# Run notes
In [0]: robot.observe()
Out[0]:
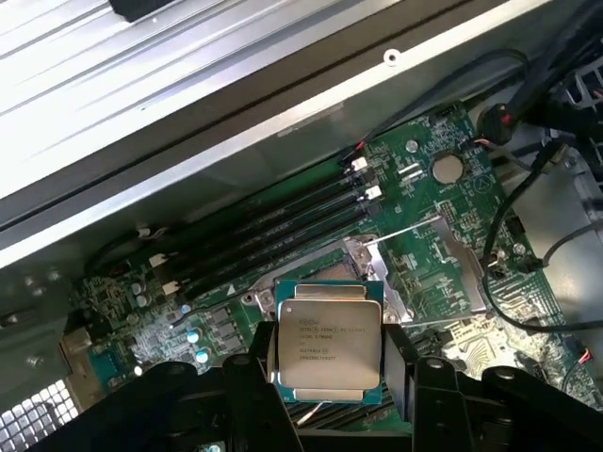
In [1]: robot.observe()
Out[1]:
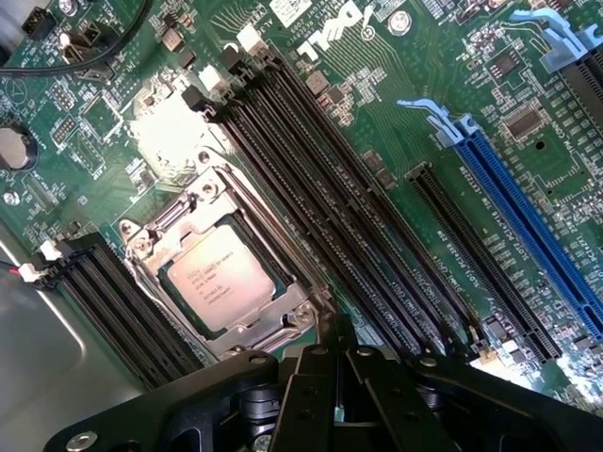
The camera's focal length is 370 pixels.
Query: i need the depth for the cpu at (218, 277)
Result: 167 millimetres
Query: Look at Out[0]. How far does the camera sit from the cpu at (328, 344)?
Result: 141 millimetres
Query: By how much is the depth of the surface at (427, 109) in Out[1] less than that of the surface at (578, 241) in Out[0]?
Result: 127 millimetres
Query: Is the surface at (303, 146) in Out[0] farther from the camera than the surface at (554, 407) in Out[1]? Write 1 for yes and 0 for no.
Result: 1
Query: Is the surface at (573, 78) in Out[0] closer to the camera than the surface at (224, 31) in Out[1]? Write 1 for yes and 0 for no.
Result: 0
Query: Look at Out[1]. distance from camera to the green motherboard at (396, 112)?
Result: 140 millimetres
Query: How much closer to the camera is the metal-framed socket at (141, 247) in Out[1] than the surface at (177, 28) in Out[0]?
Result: 104 millimetres
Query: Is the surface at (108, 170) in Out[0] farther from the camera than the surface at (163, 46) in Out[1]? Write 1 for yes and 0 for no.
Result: 0
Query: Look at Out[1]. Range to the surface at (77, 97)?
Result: 171 millimetres
